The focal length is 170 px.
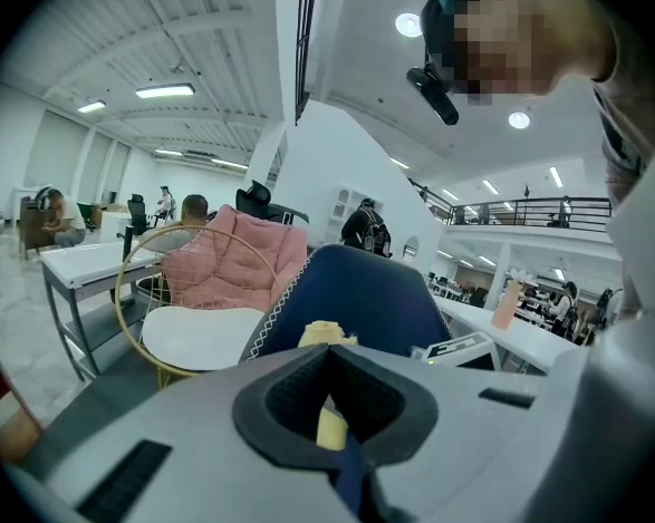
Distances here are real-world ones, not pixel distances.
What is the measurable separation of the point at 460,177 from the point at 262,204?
860.7cm

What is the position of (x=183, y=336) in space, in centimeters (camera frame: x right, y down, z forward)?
(-40.0, 20.8, 35.7)

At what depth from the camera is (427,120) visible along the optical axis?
432.7 centimetres

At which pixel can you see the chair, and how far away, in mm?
[358,299], 264 mm

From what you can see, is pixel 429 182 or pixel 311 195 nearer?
pixel 311 195

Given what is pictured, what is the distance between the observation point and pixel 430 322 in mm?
316

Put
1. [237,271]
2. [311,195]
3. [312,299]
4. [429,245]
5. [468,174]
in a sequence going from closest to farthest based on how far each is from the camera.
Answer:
[312,299]
[237,271]
[311,195]
[429,245]
[468,174]

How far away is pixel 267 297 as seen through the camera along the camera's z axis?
84.5cm

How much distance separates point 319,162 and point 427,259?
3.305m

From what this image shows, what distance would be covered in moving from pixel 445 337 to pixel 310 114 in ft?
13.206

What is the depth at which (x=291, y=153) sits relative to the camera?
9.191 ft

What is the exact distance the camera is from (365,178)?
3.113m

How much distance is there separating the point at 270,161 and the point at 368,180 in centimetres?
194.8

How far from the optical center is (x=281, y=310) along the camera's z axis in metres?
0.205

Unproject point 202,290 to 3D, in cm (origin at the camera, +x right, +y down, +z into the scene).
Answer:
(-54.6, 12.6, 62.8)

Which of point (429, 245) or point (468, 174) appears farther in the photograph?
point (468, 174)

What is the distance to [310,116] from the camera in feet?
9.014

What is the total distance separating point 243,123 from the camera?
2.162 m
